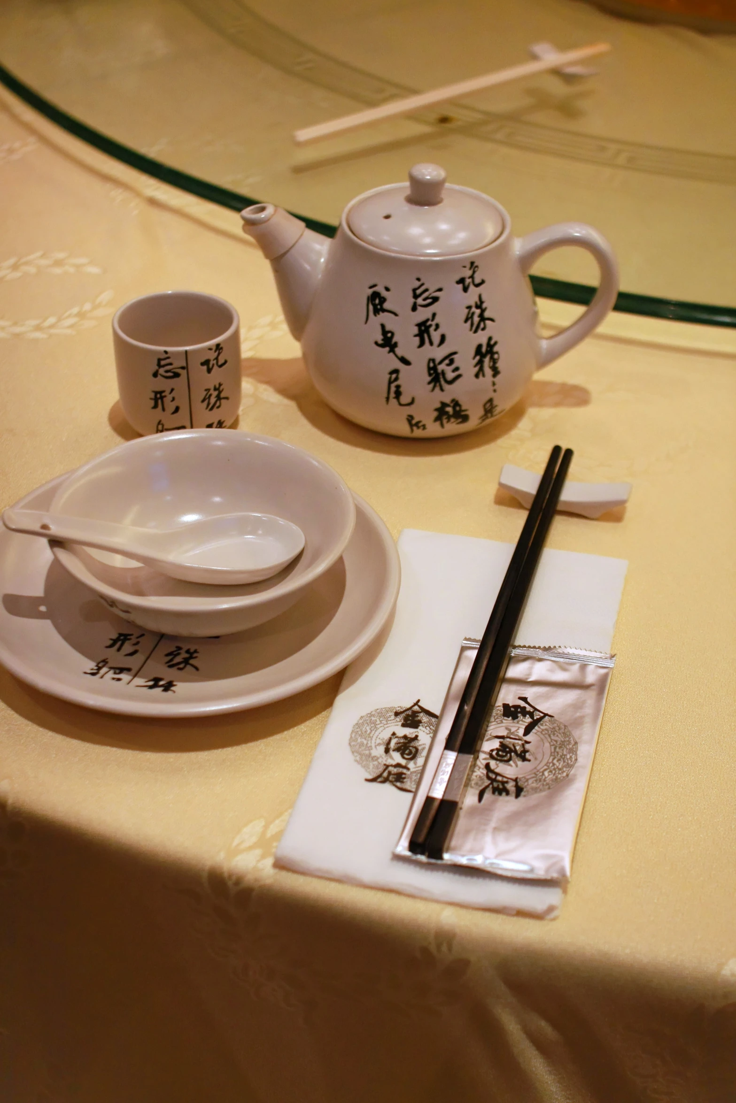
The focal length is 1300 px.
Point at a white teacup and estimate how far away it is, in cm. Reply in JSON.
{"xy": [178, 361], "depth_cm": 63.9}
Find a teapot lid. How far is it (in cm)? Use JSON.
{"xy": [426, 216], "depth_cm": 64.4}
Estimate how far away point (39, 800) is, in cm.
50.6
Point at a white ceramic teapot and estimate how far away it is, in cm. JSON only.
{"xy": [422, 303], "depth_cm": 63.8}
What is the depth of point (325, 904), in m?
0.482
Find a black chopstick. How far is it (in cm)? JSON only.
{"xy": [489, 667], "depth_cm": 54.0}
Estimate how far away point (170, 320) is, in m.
0.690
